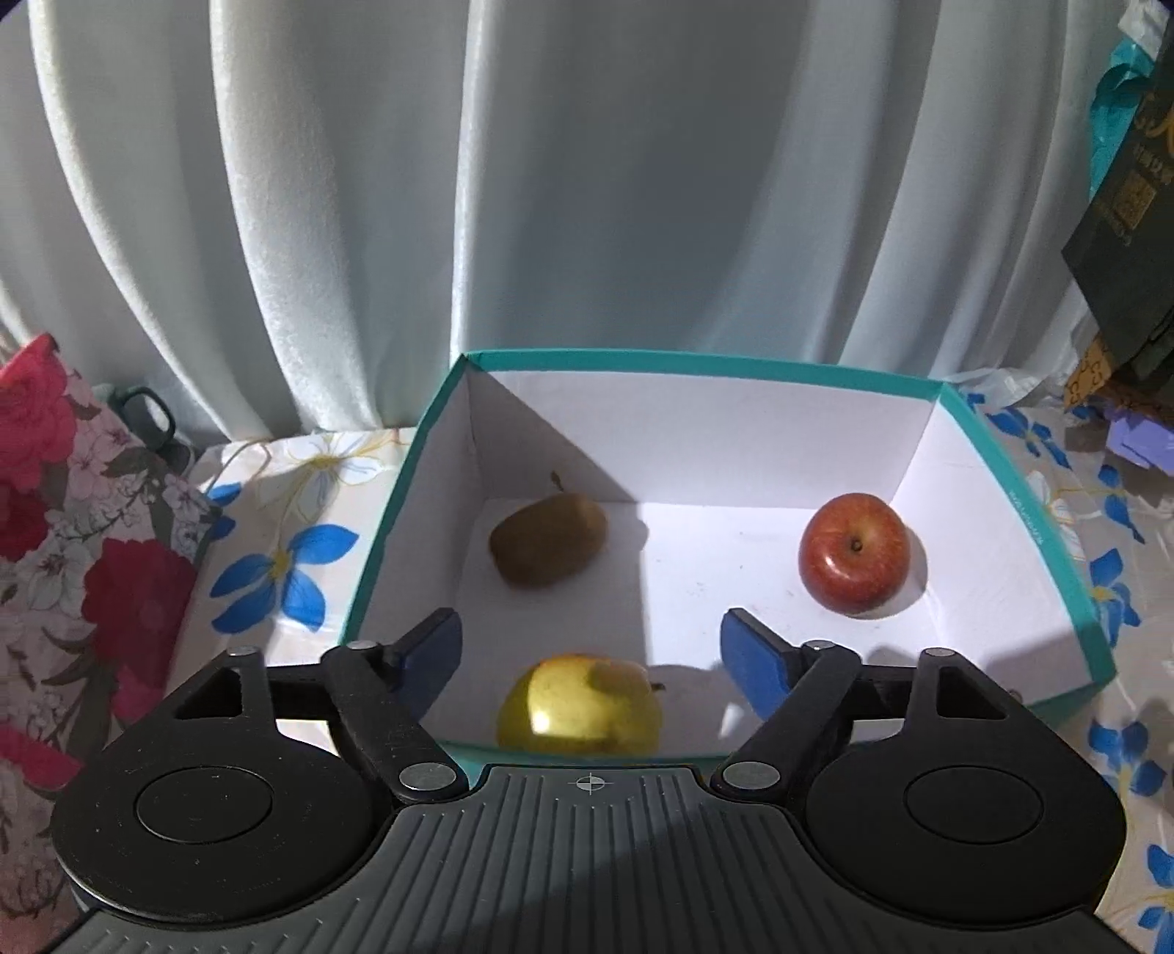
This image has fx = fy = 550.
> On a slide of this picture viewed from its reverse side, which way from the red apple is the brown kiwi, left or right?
right
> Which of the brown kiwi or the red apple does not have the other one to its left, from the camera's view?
the brown kiwi
